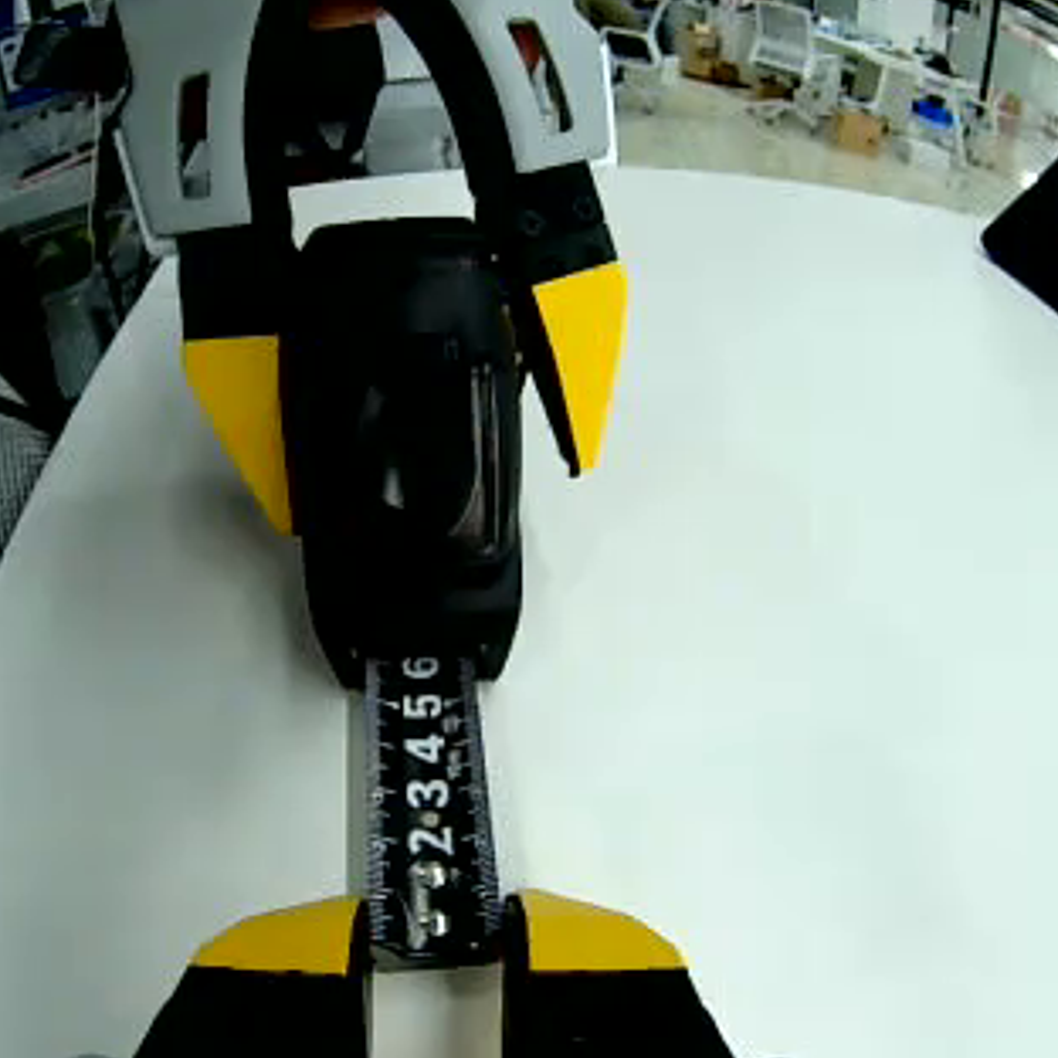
Operator: What's the minimum gripper opening that fits around the tape measure at [435, 900]?
Robot: 2.3 centimetres.
